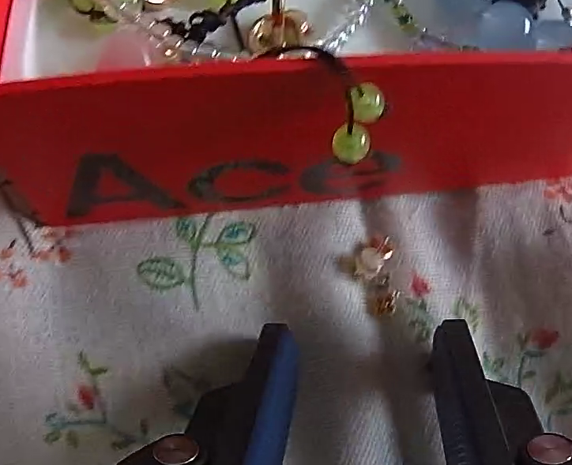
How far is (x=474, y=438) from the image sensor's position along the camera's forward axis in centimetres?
8.2

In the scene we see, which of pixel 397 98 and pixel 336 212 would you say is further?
pixel 336 212

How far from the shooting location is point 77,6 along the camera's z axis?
10.0 centimetres

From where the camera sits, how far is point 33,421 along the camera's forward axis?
4.29 inches

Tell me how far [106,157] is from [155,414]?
0.052 m

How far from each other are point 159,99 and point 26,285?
0.195ft

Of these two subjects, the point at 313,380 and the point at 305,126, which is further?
the point at 313,380

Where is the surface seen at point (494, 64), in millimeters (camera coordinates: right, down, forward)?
(32, -26, 84)

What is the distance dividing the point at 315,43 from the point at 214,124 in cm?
2.7

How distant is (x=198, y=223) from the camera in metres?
0.129

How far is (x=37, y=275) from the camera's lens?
119mm

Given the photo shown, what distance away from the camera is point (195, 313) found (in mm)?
122

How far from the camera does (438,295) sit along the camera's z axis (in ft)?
0.430

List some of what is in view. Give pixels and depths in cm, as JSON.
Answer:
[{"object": "earring", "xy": [374, 269], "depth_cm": 13.1}]

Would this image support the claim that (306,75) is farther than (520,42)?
No

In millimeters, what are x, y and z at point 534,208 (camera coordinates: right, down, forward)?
(62, -5, 137)

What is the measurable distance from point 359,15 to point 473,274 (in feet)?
0.219

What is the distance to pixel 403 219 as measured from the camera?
13.7 cm
